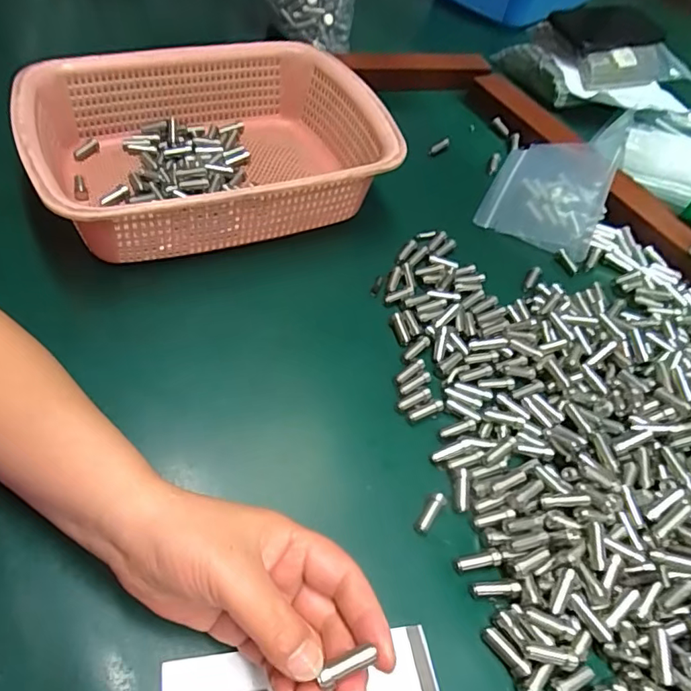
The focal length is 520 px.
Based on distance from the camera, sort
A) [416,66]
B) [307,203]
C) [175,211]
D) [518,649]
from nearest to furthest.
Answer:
[518,649] < [175,211] < [307,203] < [416,66]

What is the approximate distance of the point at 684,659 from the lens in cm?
28.9

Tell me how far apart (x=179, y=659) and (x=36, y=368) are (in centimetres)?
17.7

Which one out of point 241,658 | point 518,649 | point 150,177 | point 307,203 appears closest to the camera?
point 241,658

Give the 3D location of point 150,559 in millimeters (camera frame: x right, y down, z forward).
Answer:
(-88, 96, 217)

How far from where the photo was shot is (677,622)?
302mm

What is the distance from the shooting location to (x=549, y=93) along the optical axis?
68.9cm

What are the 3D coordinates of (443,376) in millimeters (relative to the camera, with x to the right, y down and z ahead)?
(71, 25, 401)

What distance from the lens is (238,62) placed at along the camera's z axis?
21.43 inches

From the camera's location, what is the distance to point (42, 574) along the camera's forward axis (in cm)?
26.0

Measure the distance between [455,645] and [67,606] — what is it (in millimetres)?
215

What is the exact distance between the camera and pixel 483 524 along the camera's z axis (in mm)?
329

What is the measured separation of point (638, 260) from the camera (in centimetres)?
52.9

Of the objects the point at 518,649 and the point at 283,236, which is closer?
the point at 518,649

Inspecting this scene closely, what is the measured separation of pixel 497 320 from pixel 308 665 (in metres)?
0.317

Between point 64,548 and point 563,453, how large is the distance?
1.056 ft

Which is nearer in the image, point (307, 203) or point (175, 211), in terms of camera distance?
point (175, 211)

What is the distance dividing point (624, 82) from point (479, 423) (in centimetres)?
55.7

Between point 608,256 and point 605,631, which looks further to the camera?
point 608,256

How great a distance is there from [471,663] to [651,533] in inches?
5.47

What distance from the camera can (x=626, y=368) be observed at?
424 millimetres

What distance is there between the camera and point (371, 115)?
47.7cm

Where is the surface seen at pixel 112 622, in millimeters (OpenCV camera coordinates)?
(-124, 148, 252)
